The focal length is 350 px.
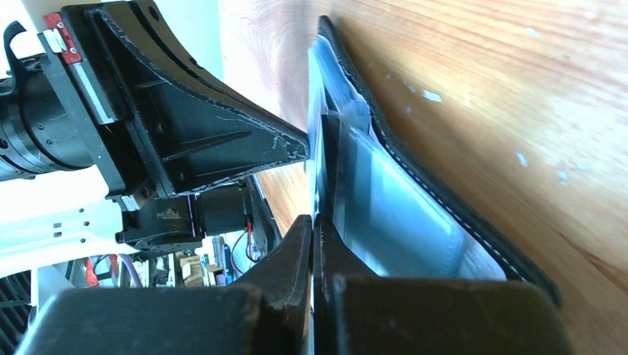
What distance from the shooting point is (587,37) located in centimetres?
7.0

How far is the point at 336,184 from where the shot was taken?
0.161 m

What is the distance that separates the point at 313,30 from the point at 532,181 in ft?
0.503

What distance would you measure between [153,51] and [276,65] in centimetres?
12.6

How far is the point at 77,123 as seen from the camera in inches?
6.47

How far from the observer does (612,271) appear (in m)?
0.071

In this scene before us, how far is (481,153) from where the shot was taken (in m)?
0.099

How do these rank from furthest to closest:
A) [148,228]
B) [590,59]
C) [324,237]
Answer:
[148,228]
[324,237]
[590,59]

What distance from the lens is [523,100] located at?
0.085m

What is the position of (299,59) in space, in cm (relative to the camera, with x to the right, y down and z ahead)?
(-1.0, -7.7, 23.0)

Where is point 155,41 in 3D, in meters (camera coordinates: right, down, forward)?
(-0.081, -0.070, 0.178)

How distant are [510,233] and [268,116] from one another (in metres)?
0.138

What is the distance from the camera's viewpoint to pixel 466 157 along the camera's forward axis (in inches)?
4.11

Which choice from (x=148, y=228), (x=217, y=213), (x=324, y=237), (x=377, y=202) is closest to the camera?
(x=324, y=237)

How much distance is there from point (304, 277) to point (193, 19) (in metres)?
0.619

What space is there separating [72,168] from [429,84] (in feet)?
0.641

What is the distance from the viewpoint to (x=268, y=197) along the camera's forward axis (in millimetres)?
394

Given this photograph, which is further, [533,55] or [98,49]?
[98,49]

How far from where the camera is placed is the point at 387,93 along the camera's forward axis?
139mm

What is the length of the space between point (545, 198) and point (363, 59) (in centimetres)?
9.6

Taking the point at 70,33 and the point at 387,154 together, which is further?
the point at 70,33

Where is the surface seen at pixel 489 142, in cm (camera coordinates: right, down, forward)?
(4.8, -1.0, 9.6)
